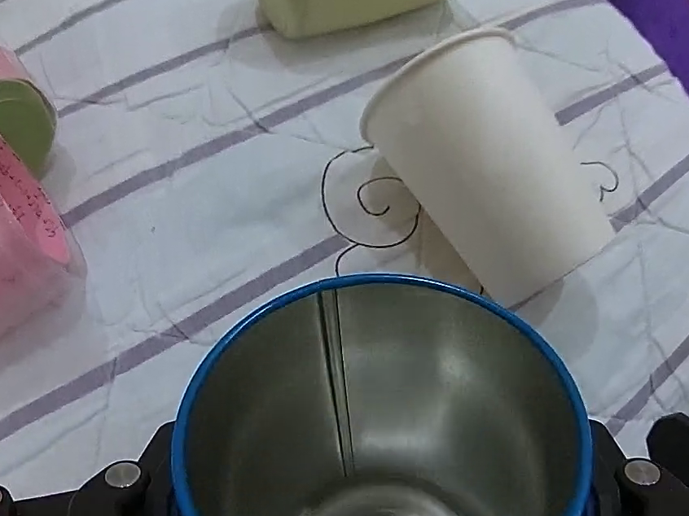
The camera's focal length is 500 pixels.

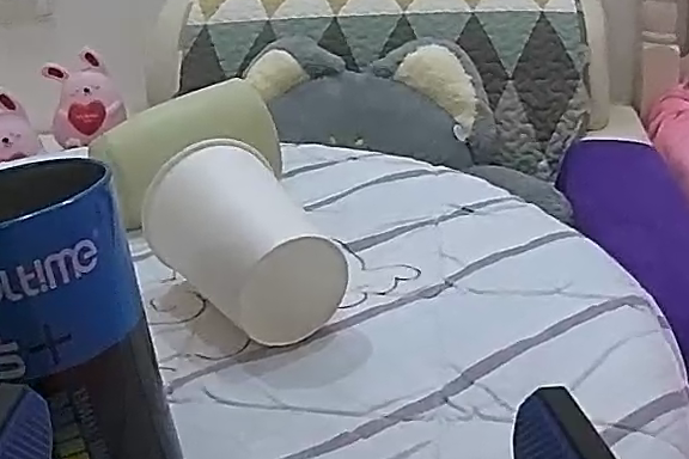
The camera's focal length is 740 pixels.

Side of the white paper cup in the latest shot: left.
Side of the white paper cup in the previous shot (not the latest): right.
